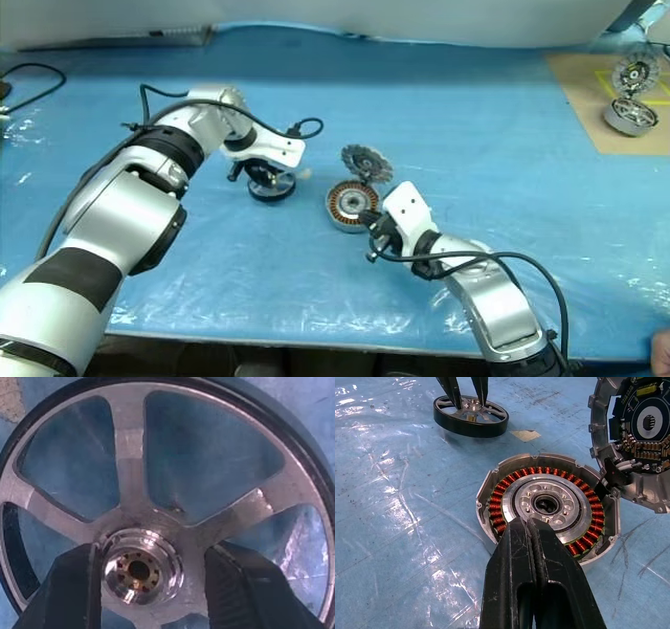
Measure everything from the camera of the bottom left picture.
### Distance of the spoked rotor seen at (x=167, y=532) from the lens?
~4.1 inches

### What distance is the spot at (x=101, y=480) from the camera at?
~4.8 inches

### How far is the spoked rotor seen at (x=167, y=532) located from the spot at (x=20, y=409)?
~2.0 inches

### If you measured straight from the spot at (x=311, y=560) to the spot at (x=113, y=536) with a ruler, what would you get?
~2.2 inches

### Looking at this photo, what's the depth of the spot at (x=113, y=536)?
~4.1 inches

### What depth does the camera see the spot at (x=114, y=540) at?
~4.1 inches

